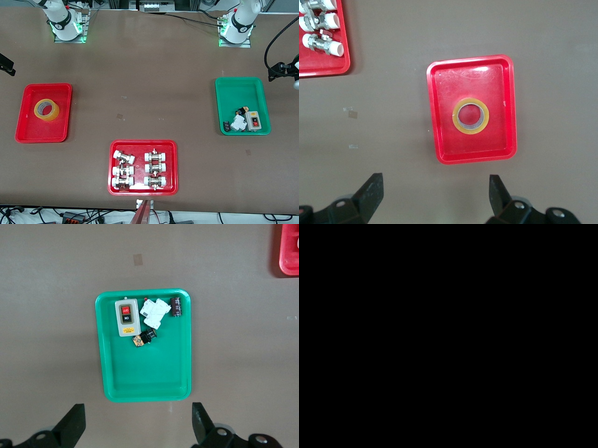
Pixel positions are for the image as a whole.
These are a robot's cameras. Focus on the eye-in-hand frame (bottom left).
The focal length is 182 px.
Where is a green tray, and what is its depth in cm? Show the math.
Pixel: (144, 378)
Opposite edges: (142, 290), (147, 401)
Size in the image = √((147 − 142)² + (401 − 290)²) = 111 px
Actual size ≈ 33.0 cm
Depth = focal length × actual size ÷ size in the image = 182 × 33.0 ÷ 111 = 54.1 cm
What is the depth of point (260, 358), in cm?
55.4
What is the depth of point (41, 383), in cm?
57.8
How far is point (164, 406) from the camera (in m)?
0.590
